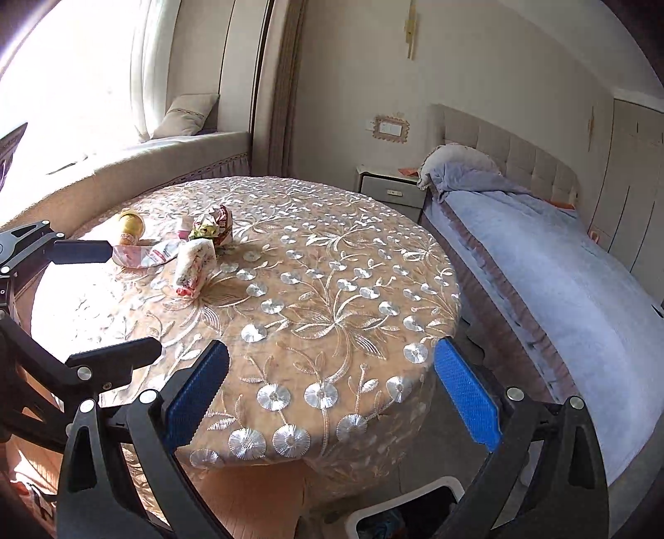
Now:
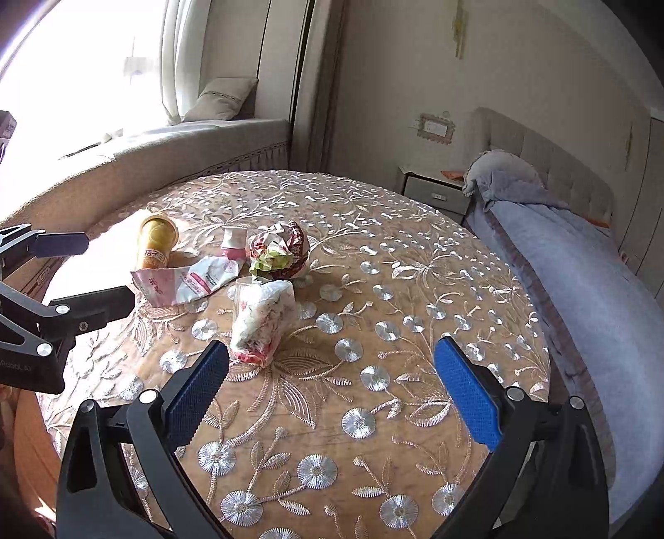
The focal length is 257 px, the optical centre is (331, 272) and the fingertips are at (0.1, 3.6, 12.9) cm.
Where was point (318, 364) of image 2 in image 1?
[232, 298]
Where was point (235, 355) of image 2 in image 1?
[175, 290]
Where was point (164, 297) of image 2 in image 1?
[132, 261]
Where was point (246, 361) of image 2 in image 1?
[181, 293]
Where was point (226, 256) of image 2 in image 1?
[178, 237]
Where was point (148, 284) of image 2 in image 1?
[122, 253]
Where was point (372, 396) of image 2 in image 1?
[268, 317]
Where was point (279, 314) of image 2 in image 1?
[203, 260]
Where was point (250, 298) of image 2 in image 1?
[184, 249]
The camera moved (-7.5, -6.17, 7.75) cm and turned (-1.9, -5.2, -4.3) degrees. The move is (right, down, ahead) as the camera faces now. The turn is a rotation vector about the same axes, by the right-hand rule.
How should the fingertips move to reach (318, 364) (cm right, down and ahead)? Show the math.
In image 1: (232, 298)
Lens distortion: small
Corrected for the turn = (232, 298) rotated by (1.9, 5.2, 4.3) degrees = (257, 282)
Shift in y = 282 - 364 = -82 px
Pixels from centre = 282 - 272 = 10 px
Depth = (focal length * move down - pixels from centre * move ahead) / shift = (257 * (-6.17) - 10 * 7.75) / (-82) = (-1585.69 - 77.5) / (-82) = -1663.19 / (-82) = 20.3 cm
Right of the camera ~ -1.1 cm
Down from the camera ~ 7.7 cm
From the fingertips = (right, down, depth) - fingertips = (-1.1, 7.7, 20.3) - (0.1, 3.6, 12.9) = (-1.2, 4.1, 7.4) cm
Between the fingers? no
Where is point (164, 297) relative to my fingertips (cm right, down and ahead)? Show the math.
In image 1: (132, 261)
Lens distortion: too large to triangulate
Depth by eye ~ 19.4 cm
Right of the camera ~ -15.1 cm
Down from the camera ~ 2.3 cm
From the fingertips = (right, down, depth) - fingertips = (-15.1, 2.3, 19.4) - (0.1, 3.6, 12.9) = (-15.2, -1.3, 6.5) cm
Between the fingers? no
